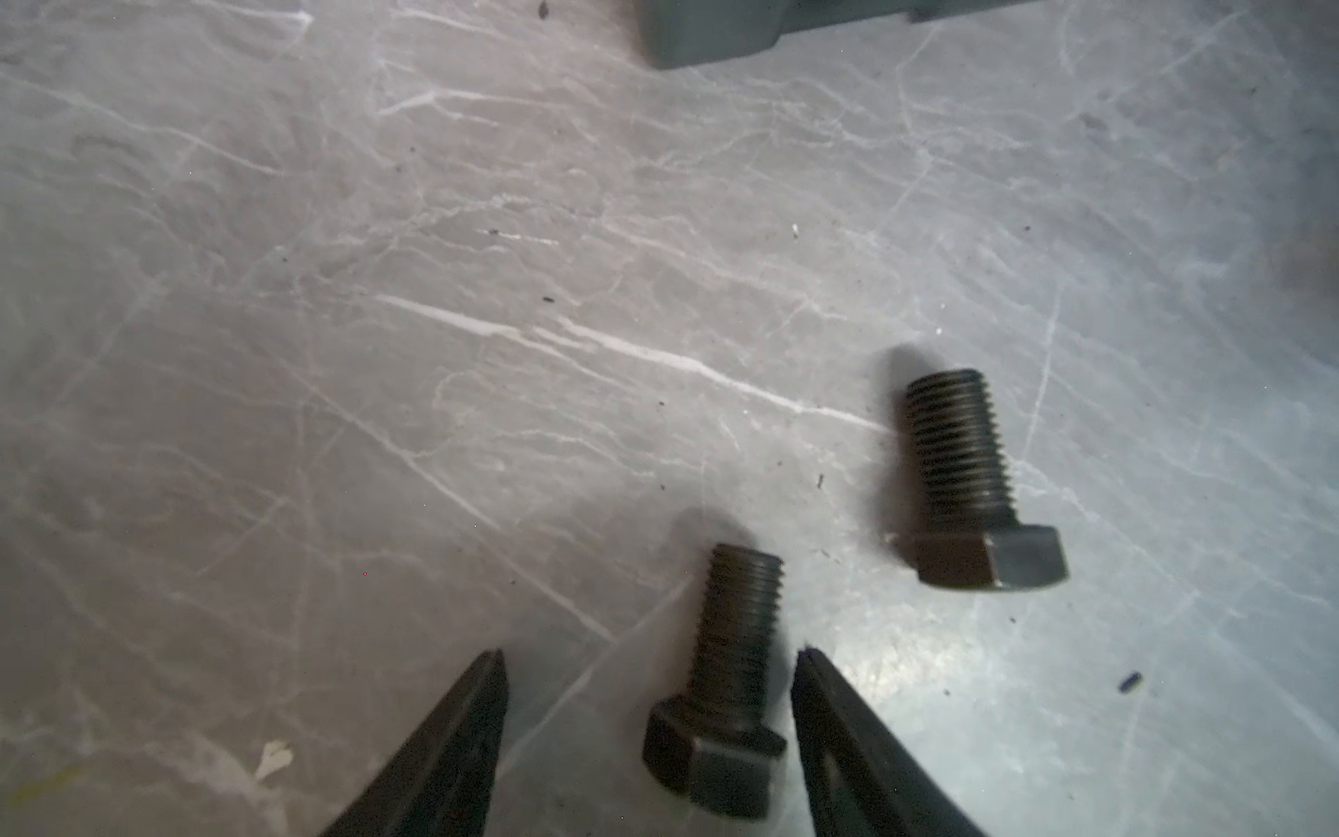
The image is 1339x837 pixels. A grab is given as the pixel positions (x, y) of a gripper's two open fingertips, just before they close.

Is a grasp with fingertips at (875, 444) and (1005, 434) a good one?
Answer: Yes

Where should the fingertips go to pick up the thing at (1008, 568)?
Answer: [[845, 479], [1026, 471]]

